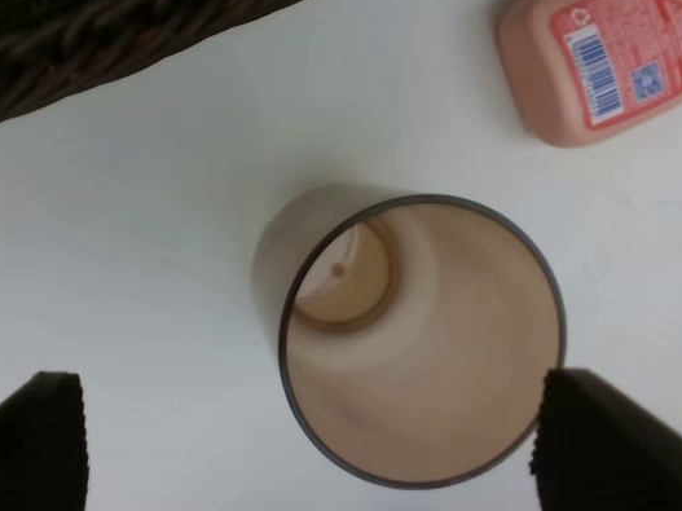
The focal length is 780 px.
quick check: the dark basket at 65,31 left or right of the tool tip left
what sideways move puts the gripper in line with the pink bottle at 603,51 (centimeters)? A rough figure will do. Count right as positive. 10
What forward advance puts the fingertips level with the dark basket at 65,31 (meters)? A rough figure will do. 0.06
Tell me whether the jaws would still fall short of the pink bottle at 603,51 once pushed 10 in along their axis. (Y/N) N.
